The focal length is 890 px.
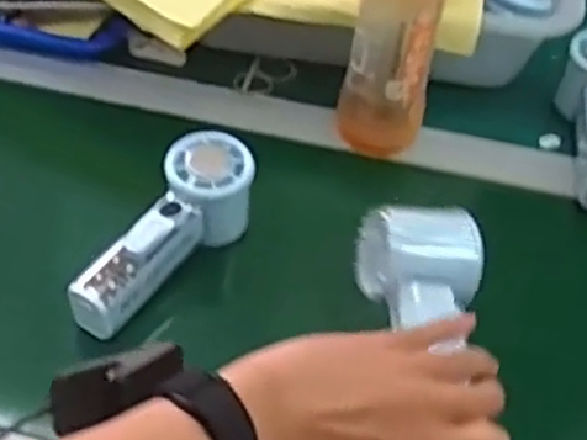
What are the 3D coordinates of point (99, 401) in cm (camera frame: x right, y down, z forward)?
(-8.5, 8.0, 38.5)

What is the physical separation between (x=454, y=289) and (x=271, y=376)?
15.1 cm

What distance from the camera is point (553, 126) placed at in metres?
0.738

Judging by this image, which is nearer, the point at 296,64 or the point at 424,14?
the point at 424,14

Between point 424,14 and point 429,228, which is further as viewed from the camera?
point 424,14

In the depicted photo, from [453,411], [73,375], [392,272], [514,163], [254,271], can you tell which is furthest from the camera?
[254,271]

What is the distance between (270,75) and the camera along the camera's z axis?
2.463ft

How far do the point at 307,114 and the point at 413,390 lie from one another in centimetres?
34.2

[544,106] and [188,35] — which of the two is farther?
[544,106]

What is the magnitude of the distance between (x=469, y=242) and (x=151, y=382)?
214mm

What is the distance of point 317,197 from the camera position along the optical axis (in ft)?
2.548

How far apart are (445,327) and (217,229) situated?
18.3 centimetres

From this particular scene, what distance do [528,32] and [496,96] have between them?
0.074 m

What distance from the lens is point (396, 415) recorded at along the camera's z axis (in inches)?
16.89

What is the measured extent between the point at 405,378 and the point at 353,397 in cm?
3.4

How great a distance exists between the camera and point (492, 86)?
2.427ft

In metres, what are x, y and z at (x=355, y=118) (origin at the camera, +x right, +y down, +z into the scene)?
(0.046, -0.075, 0.664)

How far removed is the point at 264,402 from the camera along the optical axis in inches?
15.64

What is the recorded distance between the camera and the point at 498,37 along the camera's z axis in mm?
706

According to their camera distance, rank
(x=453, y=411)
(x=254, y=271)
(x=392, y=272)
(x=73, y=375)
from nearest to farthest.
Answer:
(x=73, y=375), (x=453, y=411), (x=392, y=272), (x=254, y=271)

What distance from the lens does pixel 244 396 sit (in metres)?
0.390

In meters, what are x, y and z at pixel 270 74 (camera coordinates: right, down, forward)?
(-0.019, -0.123, 0.753)

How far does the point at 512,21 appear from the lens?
2.307ft
